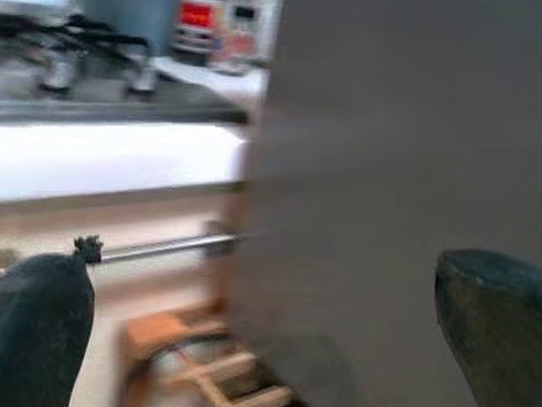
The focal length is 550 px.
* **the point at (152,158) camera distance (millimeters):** 420
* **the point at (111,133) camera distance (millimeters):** 417
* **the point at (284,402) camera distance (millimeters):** 432
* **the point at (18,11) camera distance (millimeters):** 613
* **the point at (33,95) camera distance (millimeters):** 418
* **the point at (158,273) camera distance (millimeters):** 476
